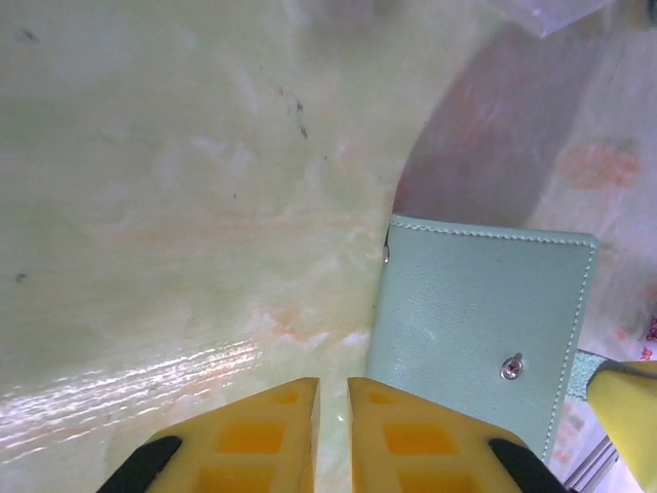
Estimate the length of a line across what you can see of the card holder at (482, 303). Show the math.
True span ~ 7.3 cm
Opposite edges: (377, 303), (575, 349)
Apparent span = sqrt((575 - 377)**2 + (349 - 303)**2) = 203 px
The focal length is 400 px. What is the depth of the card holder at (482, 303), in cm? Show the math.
Distance from the camera = focal length * true span / apparent span = 400 * 7.3 / 203 = 14.4 cm
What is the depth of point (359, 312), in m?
0.155
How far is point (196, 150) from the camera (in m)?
0.101
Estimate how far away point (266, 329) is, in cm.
12.9
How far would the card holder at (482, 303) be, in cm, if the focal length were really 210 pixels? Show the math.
Distance from the camera = focal length * true span / apparent span = 210 * 7.3 / 203 = 7.6 cm
